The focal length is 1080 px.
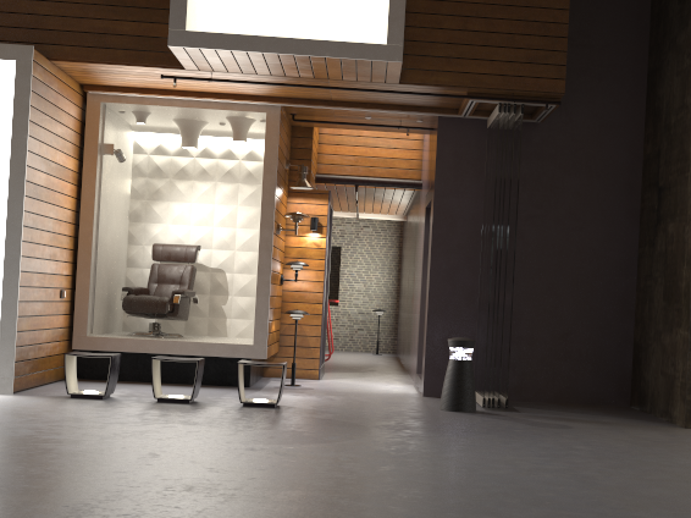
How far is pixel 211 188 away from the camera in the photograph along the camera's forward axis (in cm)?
1323

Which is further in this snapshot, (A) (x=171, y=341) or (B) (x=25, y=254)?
(A) (x=171, y=341)

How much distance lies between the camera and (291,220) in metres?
13.2

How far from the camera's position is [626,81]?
38.3ft

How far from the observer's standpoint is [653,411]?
10574 mm

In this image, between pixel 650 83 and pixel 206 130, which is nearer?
pixel 650 83

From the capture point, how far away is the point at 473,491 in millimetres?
5752

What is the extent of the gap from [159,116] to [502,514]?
26.9 ft

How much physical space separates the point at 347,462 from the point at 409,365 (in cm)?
847

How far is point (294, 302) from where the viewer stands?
1324 cm

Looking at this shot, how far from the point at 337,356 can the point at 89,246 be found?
319 inches

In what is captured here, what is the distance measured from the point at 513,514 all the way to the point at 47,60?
6.95 metres

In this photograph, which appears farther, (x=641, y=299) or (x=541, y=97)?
(x=641, y=299)

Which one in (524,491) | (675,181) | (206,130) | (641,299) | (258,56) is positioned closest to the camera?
(524,491)

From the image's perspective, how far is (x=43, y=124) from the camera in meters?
10.3

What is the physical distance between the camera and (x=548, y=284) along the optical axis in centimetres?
1159

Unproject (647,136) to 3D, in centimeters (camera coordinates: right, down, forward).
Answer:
(325, -132, 1148)

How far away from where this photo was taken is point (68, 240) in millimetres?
11318

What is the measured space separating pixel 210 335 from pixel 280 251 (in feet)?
4.78

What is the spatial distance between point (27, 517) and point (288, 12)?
7.43m

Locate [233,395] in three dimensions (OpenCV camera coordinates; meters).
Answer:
(-1.09, 1.34, 10.69)

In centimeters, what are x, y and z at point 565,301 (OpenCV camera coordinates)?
(239, 46, 1158)

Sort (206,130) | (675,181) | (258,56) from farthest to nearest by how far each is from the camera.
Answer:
1. (206,130)
2. (675,181)
3. (258,56)
